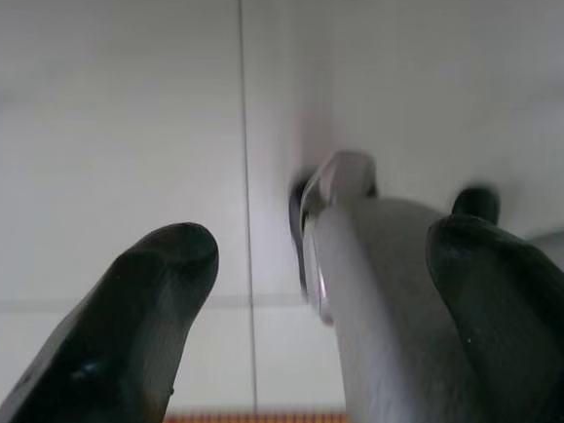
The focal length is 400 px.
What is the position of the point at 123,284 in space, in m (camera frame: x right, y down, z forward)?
(-0.028, 0.013, 0.068)

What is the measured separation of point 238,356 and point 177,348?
58.8 cm

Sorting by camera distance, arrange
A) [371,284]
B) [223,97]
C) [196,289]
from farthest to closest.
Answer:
[223,97]
[371,284]
[196,289]

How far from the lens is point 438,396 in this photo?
3.28 inches

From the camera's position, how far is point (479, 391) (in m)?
0.080

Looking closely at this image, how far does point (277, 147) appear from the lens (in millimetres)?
572

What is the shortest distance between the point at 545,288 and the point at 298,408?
0.660 m

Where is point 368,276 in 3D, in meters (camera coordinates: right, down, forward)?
(0.029, 0.022, 0.131)

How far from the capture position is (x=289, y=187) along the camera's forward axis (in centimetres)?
58.1

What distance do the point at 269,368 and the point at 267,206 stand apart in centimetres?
26.9

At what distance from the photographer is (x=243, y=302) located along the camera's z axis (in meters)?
0.617

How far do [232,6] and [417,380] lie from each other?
57.0 cm

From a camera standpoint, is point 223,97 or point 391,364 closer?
point 391,364

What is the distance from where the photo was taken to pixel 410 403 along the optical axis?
8.8 centimetres

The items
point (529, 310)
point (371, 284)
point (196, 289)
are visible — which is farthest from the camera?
point (371, 284)

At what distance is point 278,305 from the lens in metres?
0.615

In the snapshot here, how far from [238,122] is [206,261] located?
0.498 meters

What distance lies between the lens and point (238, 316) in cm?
62.1

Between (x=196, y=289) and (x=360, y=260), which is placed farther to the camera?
(x=360, y=260)

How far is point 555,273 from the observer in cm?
6.7

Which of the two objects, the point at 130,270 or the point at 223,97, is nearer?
the point at 130,270

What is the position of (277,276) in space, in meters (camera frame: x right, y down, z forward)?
(-0.007, 0.102, 0.605)

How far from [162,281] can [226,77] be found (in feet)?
1.745
